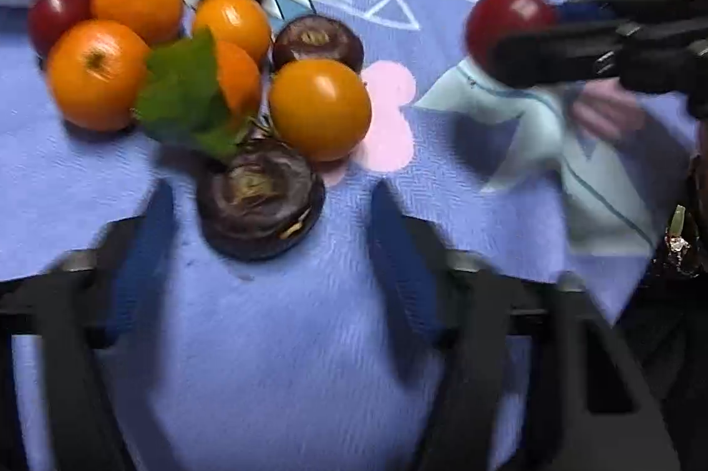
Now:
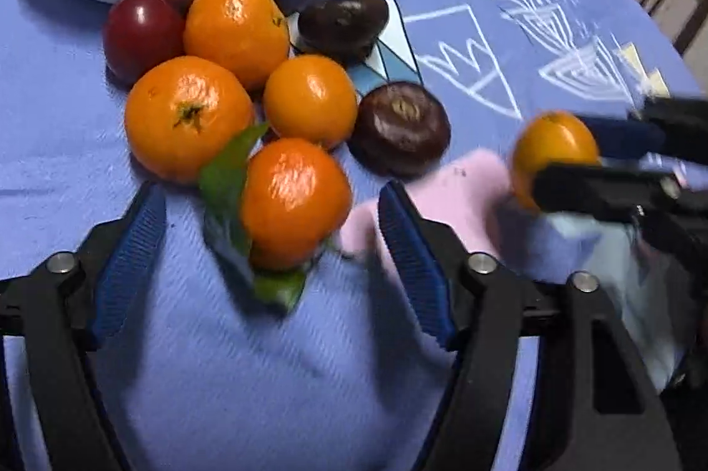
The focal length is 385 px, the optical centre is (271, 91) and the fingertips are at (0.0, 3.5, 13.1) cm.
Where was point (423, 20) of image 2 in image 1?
out of view
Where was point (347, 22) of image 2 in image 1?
out of view
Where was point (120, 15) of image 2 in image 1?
[39, 9]
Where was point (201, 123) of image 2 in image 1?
[106, 69]
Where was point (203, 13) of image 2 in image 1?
out of view
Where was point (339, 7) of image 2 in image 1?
out of view
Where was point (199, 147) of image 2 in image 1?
[106, 87]
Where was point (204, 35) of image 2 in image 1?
[105, 5]
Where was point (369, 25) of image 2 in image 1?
out of view
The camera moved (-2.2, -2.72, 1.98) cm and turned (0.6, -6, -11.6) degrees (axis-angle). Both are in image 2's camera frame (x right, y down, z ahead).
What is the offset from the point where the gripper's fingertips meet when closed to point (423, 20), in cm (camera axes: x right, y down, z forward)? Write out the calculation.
Match in image 1: out of view, so can't triangulate
Depth by eye ≈ 22.1 cm
Right of the camera ≈ 9.3 cm
Down from the camera ≈ -4.4 cm
Offset = (right, down, depth) - fingertips = (9.3, -4.4, 22.1) - (0.0, 3.5, 13.1) = (9.3, -7.9, 9.0) cm
Between the fingers? no
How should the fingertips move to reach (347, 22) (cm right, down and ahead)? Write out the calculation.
Match in image 1: out of view, so can't triangulate
Depth by eye ≈ 16.8 cm
Right of the camera = (x - centre x) * depth / focal length = (347 - 271) * 16.8 / 385 = 3.3 cm
Down from the camera = (y - centre y) * depth / focal length = (22 - 91) * 16.8 / 385 = -3.0 cm
Offset = (right, down, depth) - fingertips = (3.3, -3.0, 16.8) - (0.0, 3.5, 13.1) = (3.3, -6.5, 3.7) cm
Between the fingers? no
